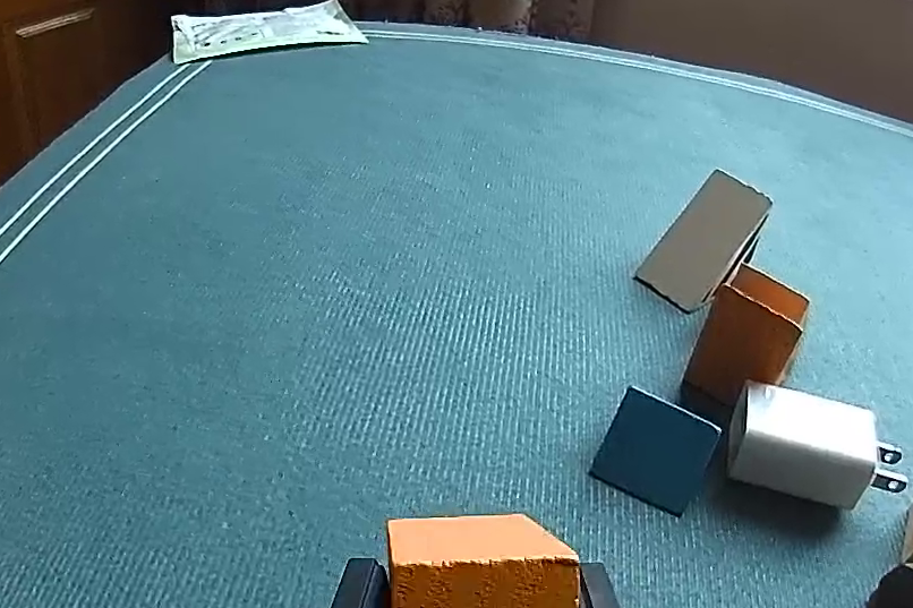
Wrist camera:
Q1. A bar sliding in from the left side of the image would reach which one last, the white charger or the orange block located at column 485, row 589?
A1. the white charger

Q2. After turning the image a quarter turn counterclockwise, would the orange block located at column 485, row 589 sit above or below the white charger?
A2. below

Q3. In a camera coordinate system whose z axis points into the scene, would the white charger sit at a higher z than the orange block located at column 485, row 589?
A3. yes

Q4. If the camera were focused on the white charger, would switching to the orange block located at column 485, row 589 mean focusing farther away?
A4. no

